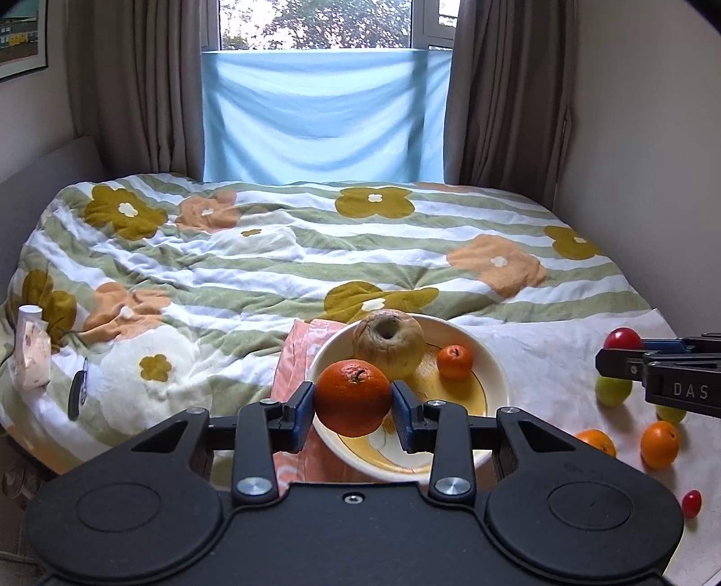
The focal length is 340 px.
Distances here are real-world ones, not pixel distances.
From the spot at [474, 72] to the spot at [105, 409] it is 166cm.
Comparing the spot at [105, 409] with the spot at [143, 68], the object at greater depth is the spot at [143, 68].
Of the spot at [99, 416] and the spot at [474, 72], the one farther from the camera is the spot at [474, 72].
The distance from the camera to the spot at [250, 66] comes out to 113cm.
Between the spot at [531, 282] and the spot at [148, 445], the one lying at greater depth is the spot at [531, 282].
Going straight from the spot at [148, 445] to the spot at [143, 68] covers 156cm.
